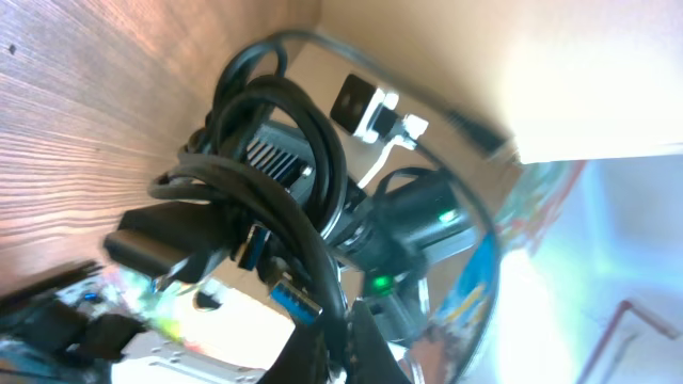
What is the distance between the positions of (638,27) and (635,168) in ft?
8.338

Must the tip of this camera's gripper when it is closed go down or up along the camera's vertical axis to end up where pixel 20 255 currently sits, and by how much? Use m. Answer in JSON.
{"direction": "down", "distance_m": 0.040}

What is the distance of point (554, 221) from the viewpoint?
8.958 ft

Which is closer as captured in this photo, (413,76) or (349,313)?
(349,313)

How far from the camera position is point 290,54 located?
94.3 cm

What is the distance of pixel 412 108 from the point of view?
1.059 meters

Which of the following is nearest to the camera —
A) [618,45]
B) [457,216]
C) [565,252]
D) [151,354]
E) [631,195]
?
[457,216]

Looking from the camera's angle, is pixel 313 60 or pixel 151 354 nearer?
pixel 151 354

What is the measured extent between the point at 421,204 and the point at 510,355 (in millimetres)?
2978

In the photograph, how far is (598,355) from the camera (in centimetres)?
245.0

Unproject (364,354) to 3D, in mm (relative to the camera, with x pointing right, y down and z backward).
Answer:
(4, 30, -63)

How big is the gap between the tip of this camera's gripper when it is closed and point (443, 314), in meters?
2.811

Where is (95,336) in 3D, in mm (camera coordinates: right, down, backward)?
(-326, 190, -451)

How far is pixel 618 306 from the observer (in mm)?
2466

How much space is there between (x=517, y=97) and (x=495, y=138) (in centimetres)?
25.5

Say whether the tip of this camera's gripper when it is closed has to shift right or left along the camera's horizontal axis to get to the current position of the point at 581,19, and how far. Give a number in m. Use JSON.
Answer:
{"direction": "right", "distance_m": 0.360}

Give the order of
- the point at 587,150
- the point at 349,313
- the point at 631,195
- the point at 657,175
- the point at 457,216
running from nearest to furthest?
the point at 349,313
the point at 457,216
the point at 587,150
the point at 657,175
the point at 631,195

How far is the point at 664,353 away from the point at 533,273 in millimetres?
884

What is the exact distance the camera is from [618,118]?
2.178 feet

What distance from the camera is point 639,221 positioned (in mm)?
2405

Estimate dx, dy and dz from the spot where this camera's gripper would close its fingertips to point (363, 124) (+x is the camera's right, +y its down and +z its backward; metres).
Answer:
(0.016, -0.083, -0.152)

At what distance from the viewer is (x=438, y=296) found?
107.5 cm

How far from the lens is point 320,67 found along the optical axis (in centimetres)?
101.5

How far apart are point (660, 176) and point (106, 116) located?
3.032m

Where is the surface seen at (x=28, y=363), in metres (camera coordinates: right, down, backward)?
(-0.399, 0.217, -0.437)

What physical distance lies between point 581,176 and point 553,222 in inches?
17.19

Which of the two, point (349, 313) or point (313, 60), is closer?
point (349, 313)
